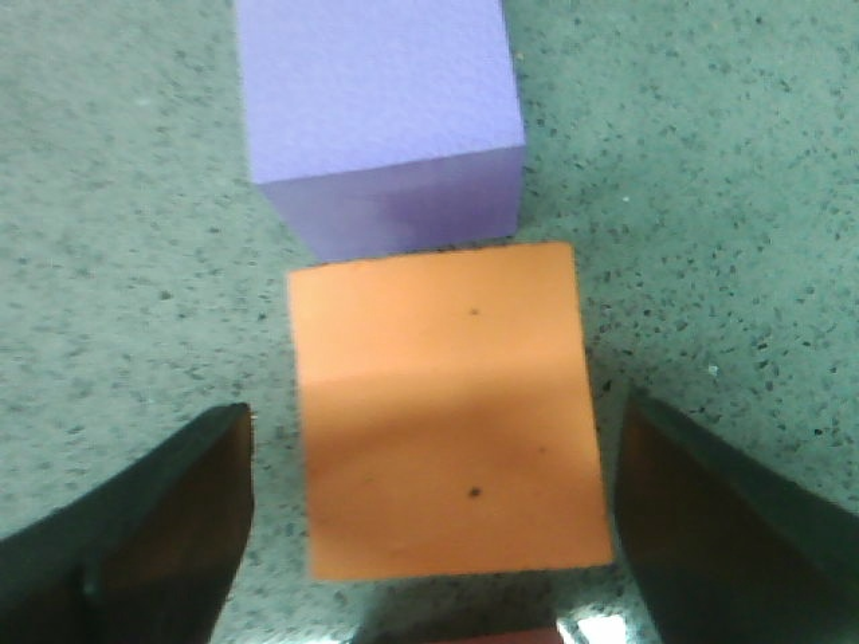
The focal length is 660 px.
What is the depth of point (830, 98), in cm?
19.9
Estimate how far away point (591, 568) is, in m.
0.172
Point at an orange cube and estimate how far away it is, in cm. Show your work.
Location: (451, 450)
Endpoints: (436, 254), (462, 574)
Apparent size = sqrt((462 - 436)^2 + (574 - 254)^2) = 321 px
Physical size ≈ 6.1 cm
Distance from the camera = focal length * physical size / apparent size = 660 * 6.1 / 321 = 12.5 cm
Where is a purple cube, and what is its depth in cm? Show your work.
Location: (385, 137)
Endpoints: (248, 134), (518, 109)
Apparent size = sqrt((518 - 248)^2 + (134 - 109)^2) = 271 px
Physical size ≈ 5.9 cm
Distance from the camera = focal length * physical size / apparent size = 660 * 5.9 / 271 = 14.4 cm
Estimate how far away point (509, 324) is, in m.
0.131
